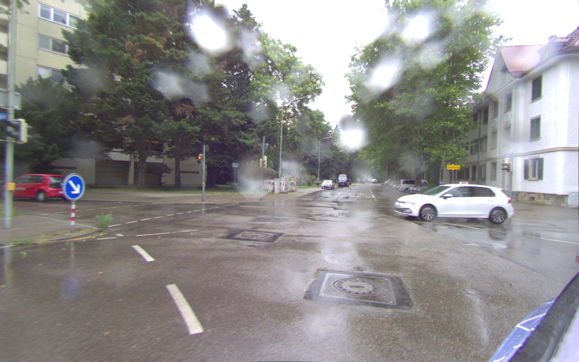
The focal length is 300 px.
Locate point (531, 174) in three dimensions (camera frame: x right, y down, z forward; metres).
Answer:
(19.18, -0.20, 23.32)

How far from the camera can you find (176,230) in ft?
27.6

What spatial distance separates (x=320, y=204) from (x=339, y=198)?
6.10 m

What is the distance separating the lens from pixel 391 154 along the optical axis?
55.1m

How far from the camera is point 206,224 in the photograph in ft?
31.7

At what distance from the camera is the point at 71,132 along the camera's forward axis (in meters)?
25.8

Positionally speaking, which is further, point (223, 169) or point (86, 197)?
point (223, 169)

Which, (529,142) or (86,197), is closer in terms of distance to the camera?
(86,197)

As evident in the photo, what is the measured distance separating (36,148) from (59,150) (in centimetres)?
305

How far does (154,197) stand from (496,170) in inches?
1224

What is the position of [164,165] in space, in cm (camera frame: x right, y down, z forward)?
(-1242, -116, 3067)

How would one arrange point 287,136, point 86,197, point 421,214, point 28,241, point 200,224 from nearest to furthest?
point 28,241, point 200,224, point 421,214, point 86,197, point 287,136

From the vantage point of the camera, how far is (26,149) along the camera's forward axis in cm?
2207

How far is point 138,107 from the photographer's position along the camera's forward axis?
2089cm

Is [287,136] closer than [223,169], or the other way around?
[287,136]

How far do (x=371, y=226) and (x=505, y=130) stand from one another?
25.3 m

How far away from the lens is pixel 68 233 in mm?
7310

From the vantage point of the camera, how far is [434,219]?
11.3 meters

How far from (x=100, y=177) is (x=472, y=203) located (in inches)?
1374

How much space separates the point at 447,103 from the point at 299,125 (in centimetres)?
1608

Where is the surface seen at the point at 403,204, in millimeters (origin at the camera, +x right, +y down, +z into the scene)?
(4724, 1059, 12057)

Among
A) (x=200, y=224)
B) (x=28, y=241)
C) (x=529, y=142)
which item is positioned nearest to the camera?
(x=28, y=241)

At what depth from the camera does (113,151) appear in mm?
32302
